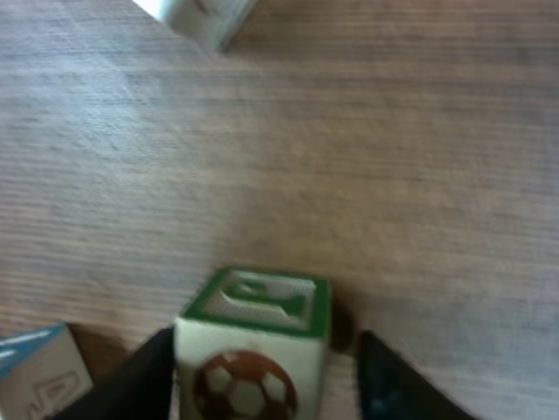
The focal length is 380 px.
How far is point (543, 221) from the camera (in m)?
0.09
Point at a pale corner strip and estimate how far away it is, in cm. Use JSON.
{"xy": [206, 21], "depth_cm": 7.4}
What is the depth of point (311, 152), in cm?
9.3
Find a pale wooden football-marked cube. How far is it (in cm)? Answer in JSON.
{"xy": [253, 324], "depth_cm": 7.5}
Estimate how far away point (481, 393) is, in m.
0.10
